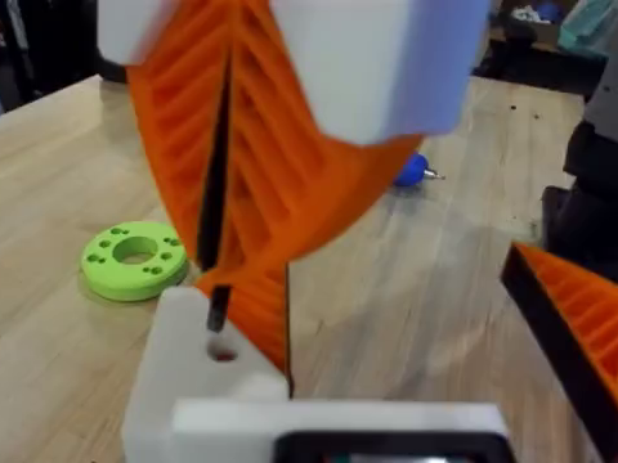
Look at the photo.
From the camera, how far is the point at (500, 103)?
About 80 centimetres.

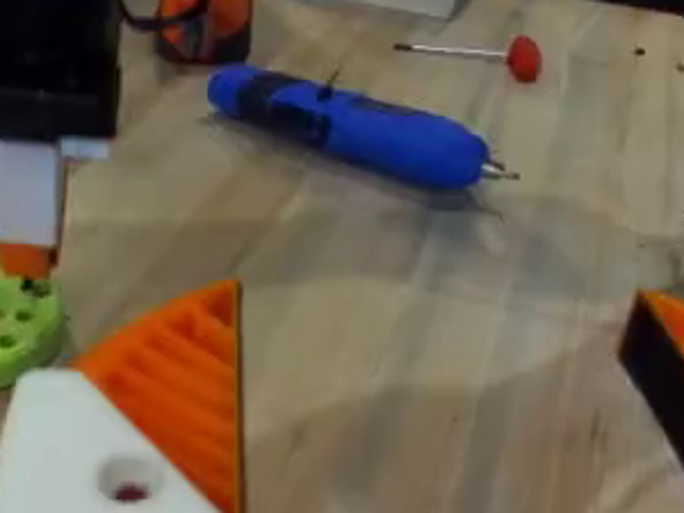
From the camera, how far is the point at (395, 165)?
About 55 centimetres.

